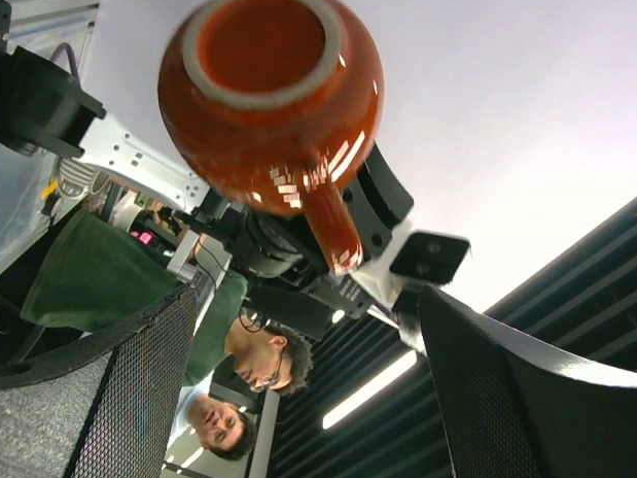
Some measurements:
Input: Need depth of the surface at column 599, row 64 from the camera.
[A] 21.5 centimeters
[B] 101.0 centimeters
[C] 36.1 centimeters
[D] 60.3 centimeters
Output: D
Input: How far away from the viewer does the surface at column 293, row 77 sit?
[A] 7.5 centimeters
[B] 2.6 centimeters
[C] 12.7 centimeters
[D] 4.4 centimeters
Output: C
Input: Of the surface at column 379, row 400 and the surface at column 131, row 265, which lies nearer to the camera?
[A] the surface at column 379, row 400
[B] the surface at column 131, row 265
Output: B
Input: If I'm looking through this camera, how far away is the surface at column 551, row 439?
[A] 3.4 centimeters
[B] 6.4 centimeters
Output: B
